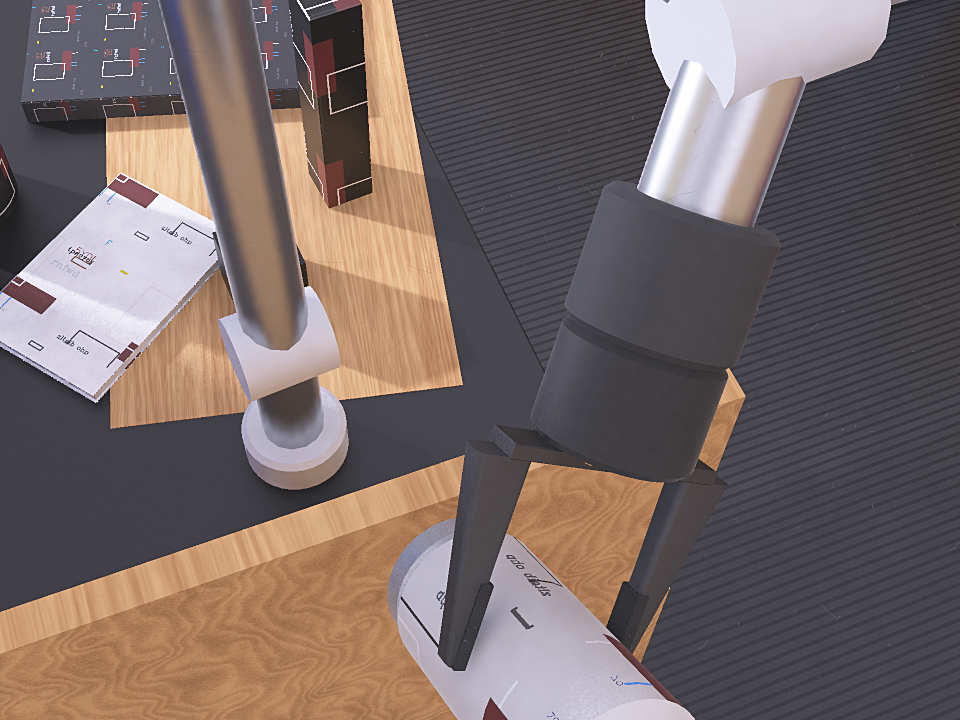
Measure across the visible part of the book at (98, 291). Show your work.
Physical span ~ 17.6 cm
Endpoints: (32, 365), (178, 204)
Span in the image = sqrt((178 - 32)**2 + (365 - 204)**2) = 217 px
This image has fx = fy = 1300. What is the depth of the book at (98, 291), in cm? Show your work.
Distance from the camera = focal length * physical span / span in the image = 1300 * 17.6 / 217 = 105.4 cm
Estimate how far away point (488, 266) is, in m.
1.035
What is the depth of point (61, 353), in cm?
96.5
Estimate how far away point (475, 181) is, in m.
1.937
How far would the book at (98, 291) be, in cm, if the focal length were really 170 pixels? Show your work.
Distance from the camera = focal length * physical span / span in the image = 170 * 17.6 / 217 = 13.8 cm
